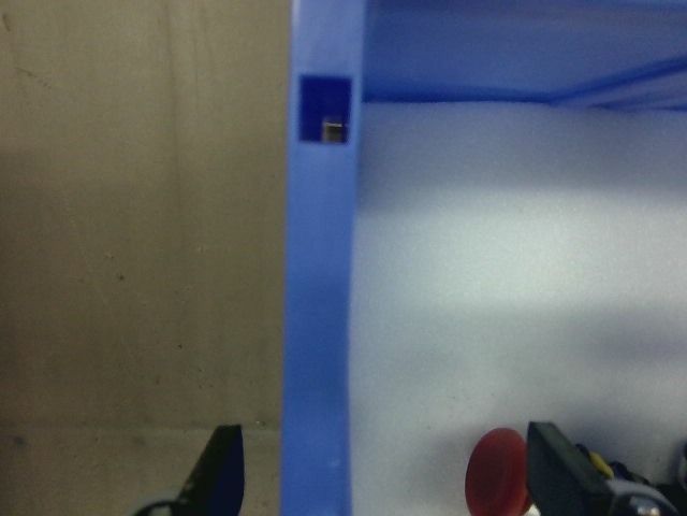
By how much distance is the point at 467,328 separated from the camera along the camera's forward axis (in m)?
0.201

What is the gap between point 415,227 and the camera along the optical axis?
0.192 metres

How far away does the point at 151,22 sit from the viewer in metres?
0.197

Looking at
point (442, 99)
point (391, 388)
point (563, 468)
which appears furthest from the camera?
point (391, 388)

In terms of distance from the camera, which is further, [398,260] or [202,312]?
[202,312]

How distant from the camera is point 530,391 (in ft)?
0.679

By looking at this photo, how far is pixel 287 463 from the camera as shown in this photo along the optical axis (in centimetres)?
9.0

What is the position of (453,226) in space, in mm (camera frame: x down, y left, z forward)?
(-12, -41, 192)

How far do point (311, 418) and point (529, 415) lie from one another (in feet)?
0.498

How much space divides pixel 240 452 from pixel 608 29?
139 mm

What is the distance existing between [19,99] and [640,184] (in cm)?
25.0

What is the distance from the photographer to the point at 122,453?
0.238 meters

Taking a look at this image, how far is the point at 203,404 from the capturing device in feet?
0.762

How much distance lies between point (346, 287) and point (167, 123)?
156 mm

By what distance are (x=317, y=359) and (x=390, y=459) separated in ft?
0.486

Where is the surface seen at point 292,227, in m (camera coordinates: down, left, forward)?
(-0.005, 0.009, 0.080)

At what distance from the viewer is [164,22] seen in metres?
0.197

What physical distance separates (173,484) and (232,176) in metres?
0.152

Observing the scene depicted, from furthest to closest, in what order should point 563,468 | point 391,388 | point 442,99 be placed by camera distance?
point 391,388 > point 442,99 > point 563,468

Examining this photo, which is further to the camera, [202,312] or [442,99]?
[202,312]

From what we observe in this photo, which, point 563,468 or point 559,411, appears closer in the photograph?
point 563,468

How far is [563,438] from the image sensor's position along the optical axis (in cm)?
13.4

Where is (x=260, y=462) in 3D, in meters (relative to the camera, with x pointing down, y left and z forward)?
(0.099, 0.042, 0.238)
